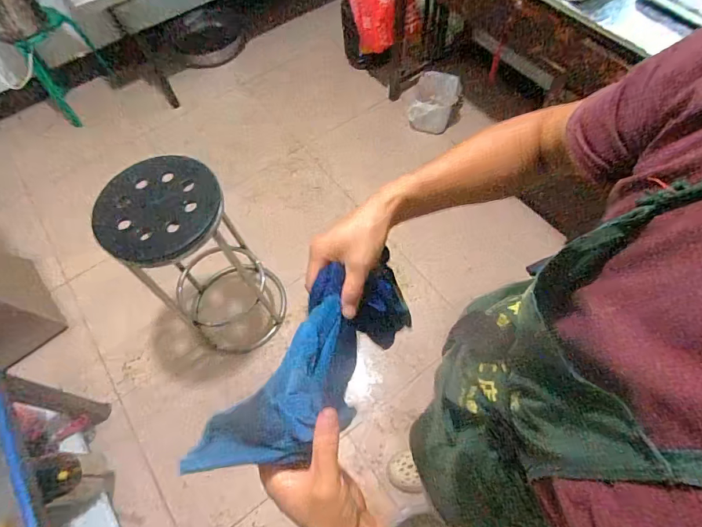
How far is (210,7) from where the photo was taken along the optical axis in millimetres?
1868

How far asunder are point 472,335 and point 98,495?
1.298 m

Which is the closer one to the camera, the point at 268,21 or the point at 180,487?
the point at 180,487

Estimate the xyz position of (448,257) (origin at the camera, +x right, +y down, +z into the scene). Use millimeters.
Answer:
(374, -22, 1556)

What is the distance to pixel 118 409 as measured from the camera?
4.589 feet

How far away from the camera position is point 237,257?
1597mm

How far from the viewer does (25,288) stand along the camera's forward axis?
1.573 metres

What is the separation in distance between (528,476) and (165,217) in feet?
3.053

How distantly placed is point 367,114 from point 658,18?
1201 mm

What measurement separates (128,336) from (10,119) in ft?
4.502

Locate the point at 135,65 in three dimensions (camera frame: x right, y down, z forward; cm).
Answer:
(-110.6, -101.8, 210.1)

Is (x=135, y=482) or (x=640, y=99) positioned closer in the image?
(x=640, y=99)

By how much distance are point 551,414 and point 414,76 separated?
1.834m

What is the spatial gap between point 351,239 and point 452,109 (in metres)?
1.626

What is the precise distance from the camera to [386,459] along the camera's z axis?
4.385 feet

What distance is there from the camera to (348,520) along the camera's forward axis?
0.355 meters

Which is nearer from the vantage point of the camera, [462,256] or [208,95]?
[462,256]

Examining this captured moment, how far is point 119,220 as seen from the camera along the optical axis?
0.984m

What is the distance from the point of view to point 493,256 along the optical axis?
1564 mm

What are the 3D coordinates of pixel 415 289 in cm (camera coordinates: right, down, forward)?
(24.7, 10.0, 155.4)

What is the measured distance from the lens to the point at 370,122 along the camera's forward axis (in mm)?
2046

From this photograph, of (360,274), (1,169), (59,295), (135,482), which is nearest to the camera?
(360,274)

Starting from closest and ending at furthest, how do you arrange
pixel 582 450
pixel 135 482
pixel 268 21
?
pixel 582 450, pixel 135 482, pixel 268 21
